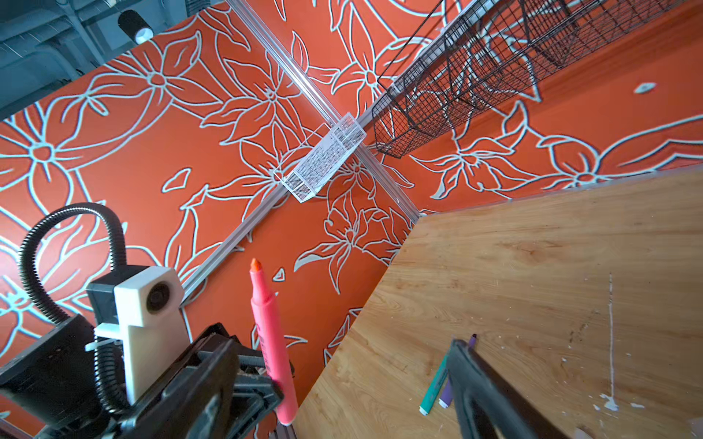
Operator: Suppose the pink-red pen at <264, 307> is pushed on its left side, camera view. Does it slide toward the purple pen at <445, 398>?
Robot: yes
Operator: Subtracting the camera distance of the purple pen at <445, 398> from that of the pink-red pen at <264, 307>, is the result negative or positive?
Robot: negative
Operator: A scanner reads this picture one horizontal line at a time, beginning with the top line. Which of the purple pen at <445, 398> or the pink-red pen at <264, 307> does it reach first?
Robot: the pink-red pen
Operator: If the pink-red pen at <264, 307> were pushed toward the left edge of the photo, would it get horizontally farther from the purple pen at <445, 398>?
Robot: yes
